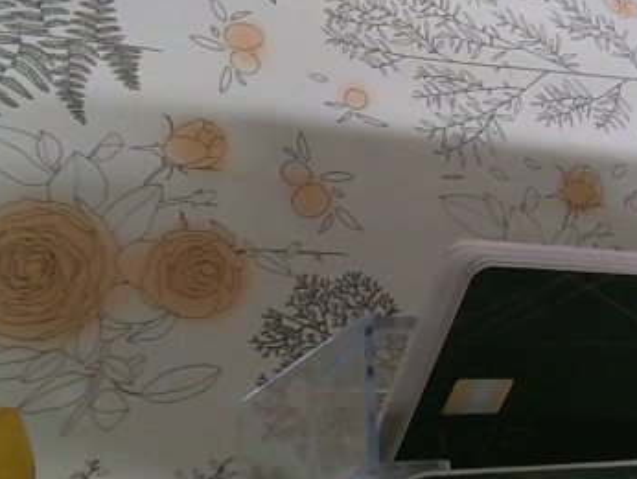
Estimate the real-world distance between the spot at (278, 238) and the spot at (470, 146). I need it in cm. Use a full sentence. The distance of the spot at (278, 238) from the spot at (470, 146) is about 8.0 centimetres.
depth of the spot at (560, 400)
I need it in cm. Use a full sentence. Judging by eye, the spot at (560, 400) is 12.8 centimetres from the camera.
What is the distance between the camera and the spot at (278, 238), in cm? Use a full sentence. The spot at (278, 238) lies at roughly 21.9 centimetres from the camera.
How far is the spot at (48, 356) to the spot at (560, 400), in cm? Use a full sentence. The real-world distance between the spot at (48, 356) and the spot at (560, 400) is approximately 12.8 centimetres.
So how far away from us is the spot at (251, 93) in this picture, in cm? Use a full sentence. The camera sees the spot at (251, 93) at a depth of 23.2 centimetres.
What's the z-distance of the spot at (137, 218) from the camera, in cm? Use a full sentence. In camera coordinates, the spot at (137, 218) has a depth of 20.8 centimetres.
